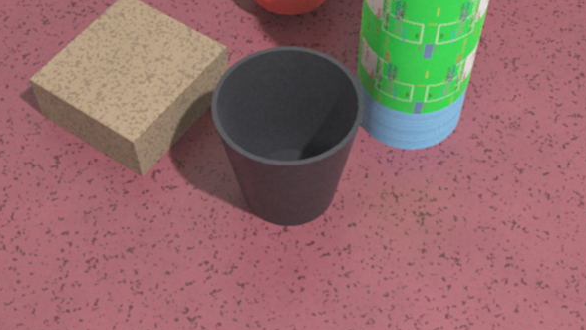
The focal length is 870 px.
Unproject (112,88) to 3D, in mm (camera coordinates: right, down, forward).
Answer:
(-122, -52, 588)

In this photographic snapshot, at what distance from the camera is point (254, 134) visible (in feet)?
1.910

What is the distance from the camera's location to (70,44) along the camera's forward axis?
611 millimetres

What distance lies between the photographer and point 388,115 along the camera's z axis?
1.924 ft

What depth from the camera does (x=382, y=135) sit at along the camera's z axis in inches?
23.89

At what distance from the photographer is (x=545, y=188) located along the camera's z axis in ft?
1.938

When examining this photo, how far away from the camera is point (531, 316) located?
537 millimetres

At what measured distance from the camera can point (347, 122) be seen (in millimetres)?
545

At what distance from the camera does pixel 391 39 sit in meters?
0.529

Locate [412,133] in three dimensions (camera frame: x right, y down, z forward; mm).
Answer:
(81, -22, 595)

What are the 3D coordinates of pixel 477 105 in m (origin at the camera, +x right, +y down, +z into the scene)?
(0.134, -0.043, 0.632)

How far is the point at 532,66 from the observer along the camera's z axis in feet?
2.142
